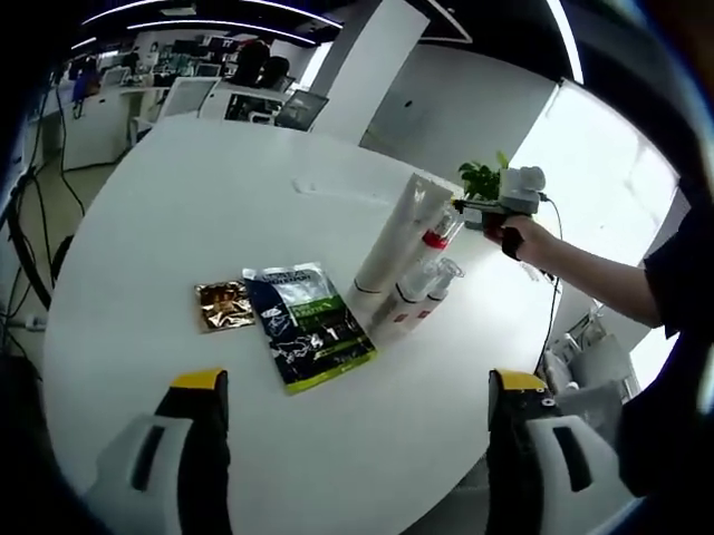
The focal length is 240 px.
Report the depth value at the surface at (528,349). (Unit: cm) Answer: 43.4
For my depth test, please say which of the surface at (539,227) and the surface at (218,100) is the farther object. Answer: surface at (218,100)
Report the point-to-point distance between the surface at (539,227) and the surface at (218,100). (Unit: cm) Answer: 231.9
So how far away from us is the surface at (468,114) in this picture (cm)? Answer: 223.7
What is the distance between the camera and the surface at (200,349) (cm)? Answer: 18.0
Estimate the distance from the camera to the surface at (336,380). (Unit: cm) Answer: 22.6
